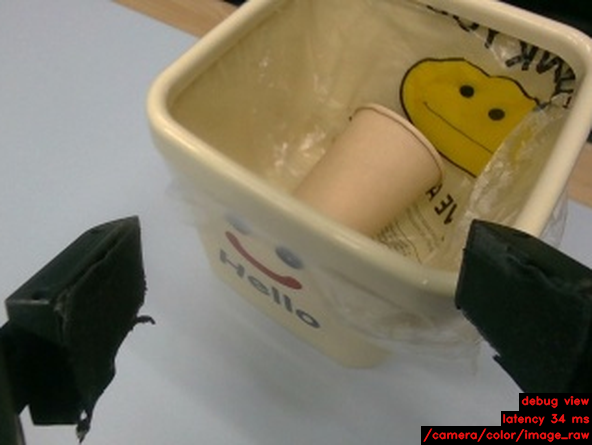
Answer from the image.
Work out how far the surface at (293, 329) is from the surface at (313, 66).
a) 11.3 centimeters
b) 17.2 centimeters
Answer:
b
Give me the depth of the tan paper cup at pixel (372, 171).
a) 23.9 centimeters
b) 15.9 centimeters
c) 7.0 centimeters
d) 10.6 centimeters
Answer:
a
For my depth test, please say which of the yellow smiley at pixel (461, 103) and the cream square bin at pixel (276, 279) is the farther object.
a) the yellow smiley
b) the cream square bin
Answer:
a
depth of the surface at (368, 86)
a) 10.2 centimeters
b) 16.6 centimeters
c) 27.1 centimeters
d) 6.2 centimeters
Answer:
c
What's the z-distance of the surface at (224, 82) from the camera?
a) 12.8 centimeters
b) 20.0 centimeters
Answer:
b
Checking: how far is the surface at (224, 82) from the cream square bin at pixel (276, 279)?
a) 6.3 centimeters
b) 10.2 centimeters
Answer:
b
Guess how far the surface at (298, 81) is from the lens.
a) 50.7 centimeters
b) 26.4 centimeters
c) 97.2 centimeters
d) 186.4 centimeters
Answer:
b
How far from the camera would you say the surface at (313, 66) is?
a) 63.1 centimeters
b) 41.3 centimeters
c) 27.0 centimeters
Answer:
c
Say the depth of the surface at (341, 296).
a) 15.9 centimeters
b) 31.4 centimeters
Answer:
a
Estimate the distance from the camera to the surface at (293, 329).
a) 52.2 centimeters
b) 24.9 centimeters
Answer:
b
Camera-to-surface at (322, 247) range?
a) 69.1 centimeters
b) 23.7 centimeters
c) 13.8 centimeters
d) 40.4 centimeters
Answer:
c
